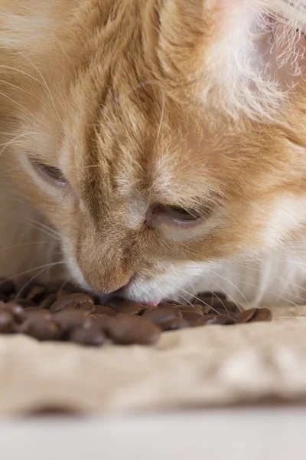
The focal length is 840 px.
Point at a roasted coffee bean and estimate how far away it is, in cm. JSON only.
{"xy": [132, 330], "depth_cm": 18.0}
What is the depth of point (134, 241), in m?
0.228
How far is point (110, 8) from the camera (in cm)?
21.8
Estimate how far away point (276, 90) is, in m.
0.214
